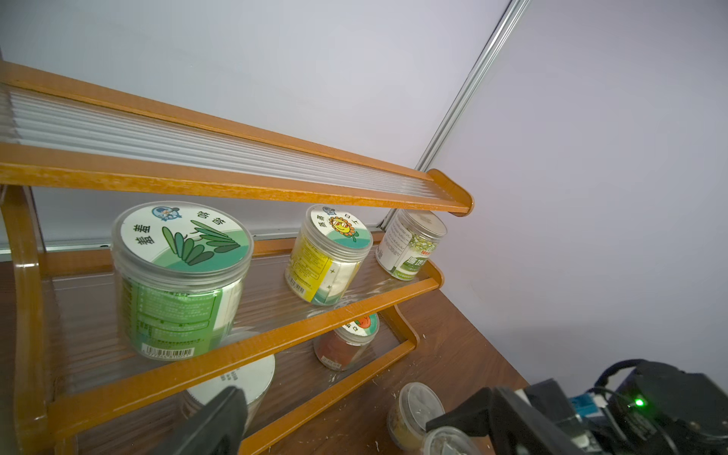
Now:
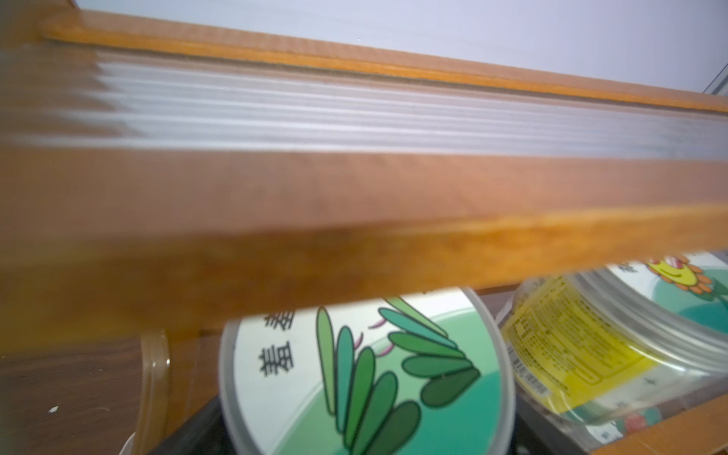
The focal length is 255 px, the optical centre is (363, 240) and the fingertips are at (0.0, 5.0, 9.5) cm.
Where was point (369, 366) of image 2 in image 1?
[191, 243]
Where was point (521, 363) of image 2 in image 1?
[293, 279]
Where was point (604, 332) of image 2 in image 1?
[316, 252]
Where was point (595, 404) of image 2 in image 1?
[321, 289]
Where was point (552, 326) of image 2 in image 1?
[301, 255]
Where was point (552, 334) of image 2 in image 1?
[301, 259]
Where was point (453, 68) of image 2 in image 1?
[240, 129]
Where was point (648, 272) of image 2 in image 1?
[331, 227]
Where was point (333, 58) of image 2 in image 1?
[171, 116]
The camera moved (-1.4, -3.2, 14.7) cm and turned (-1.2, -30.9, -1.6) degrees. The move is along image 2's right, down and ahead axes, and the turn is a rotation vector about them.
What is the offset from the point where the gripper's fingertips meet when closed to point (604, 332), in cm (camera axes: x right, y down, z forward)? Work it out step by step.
Same point in image 1: (316, 252)
Lens distortion: small
With the camera's turn undone = (316, 252) rotated by (1.2, 30.9, 1.6) degrees = (458, 248)
Shift in x = 458 − 604 = -146 px
Pixels from centre = 458 − 363 = 95 px
Depth = (focal length × move right − pixels from centre × move ahead) ÷ shift = (255 × (-1.4) − 95 × 14.7) ÷ (-146) = (-357 − 1396.5) ÷ (-146) = -1753.5 ÷ (-146) = 12.0 cm
Right of the camera ≈ 11.4 cm
Down from the camera ≈ 4.0 cm
Offset = (right, down, depth) − fingertips = (11.4, 4.0, 12.0) − (0.0, 5.0, 9.5) = (11.4, -1.0, 2.5) cm
Between the fingers? no
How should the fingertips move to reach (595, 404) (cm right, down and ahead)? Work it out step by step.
Same point in image 1: (321, 289)
Lens distortion: small
With the camera's turn undone = (321, 289) rotated by (1.2, 30.9, 1.6) degrees = (462, 287)
Shift in x = 462 − 595 = -133 px
Pixels from centre = 462 − 363 = 99 px
Depth = (focal length × move right − pixels from centre × move ahead) ÷ shift = (255 × (-1.4) − 99 × 14.7) ÷ (-133) = (-357 − 1455.3) ÷ (-133) = -1812.3 ÷ (-133) = 13.6 cm
Right of the camera ≈ 12.4 cm
Down from the camera ≈ 8.1 cm
Offset = (right, down, depth) − fingertips = (12.4, 8.1, 13.6) − (0.0, 5.0, 9.5) = (12.4, 3.1, 4.1) cm
Between the fingers? no
